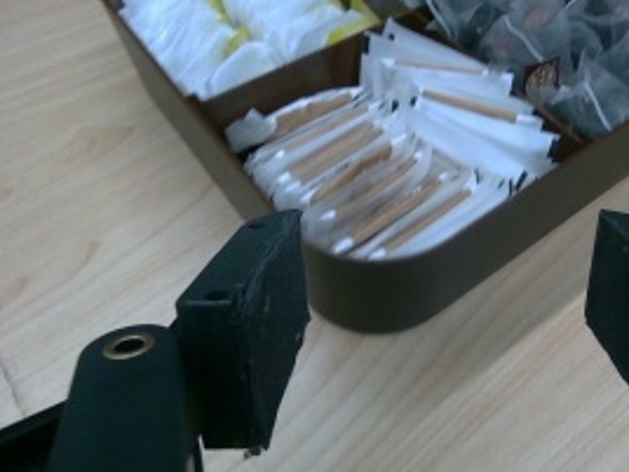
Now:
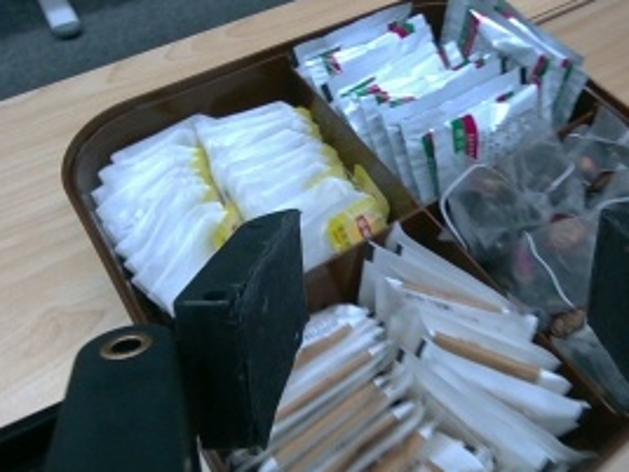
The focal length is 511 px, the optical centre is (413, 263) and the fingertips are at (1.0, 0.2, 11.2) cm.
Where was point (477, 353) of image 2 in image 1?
[461, 102]
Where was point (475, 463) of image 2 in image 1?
[460, 174]
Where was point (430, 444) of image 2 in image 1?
[422, 163]
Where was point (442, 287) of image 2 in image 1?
[430, 62]
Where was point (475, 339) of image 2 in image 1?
[459, 94]
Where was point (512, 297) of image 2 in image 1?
[491, 61]
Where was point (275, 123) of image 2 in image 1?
out of view
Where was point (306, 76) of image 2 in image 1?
out of view
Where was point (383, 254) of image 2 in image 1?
[378, 42]
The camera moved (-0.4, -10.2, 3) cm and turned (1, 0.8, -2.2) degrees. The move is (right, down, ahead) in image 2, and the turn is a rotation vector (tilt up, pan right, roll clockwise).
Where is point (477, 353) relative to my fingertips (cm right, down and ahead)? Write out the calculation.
Match in image 1: (461, 102)
Lens distortion: small
Corrected for the turn = (461, 102) rotated by (-1, -0.8, 2.2) degrees = (460, 114)
Disparity in y = 114 − 353 = -239 px
Pixels from centre = 114 − 263 = -149 px
Depth = (focal length × move down − pixels from centre × move ahead) ÷ disparity = (511 × (-10.2) − (-149) × 3) ÷ (-239) = (-5212.2 − (-447)) ÷ (-239) = -4765.2 ÷ (-239) = 19.9 cm
Right of the camera = (x − centre x) × depth ÷ focal length = (477 − 413) × 19.9 ÷ 511 = 2.5 cm
Down from the camera = (y − centre y) × depth ÷ focal length = (353 − 263) × 19.9 ÷ 511 = 3.5 cm
Offset = (right, down, depth) − fingertips = (2.5, 3.5, 19.9) − (1.0, 0.2, 11.2) = (1.5, 3.3, 8.7) cm
Would closing now pinch that exact spot? no
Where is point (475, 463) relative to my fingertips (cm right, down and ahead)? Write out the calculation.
Match in image 1: (460, 174)
Lens distortion: small
Corrected for the turn = (460, 174) rotated by (-1, -0.8, 2.2) degrees = (456, 185)
Disparity in y = 185 − 463 = -278 px
Pixels from centre = 185 − 263 = -78 px
Depth = (focal length × move down − pixels from centre × move ahead) ÷ disparity = (511 × (-10.2) − (-78) × 3) ÷ (-278) = (-5212.2 − (-234)) ÷ (-278) = -4978.2 ÷ (-278) = 17.9 cm
Right of the camera = (x − centre x) × depth ÷ focal length = (475 − 413) × 17.9 ÷ 511 = 2.2 cm
Down from the camera = (y − centre y) × depth ÷ focal length = (463 − 263) × 17.9 ÷ 511 = 7.0 cm
Offset = (right, down, depth) − fingertips = (2.2, 7.0, 17.9) − (1.0, 0.2, 11.2) = (1.2, 6.8, 6.7) cm
Would closing now pinch that exact spot? no
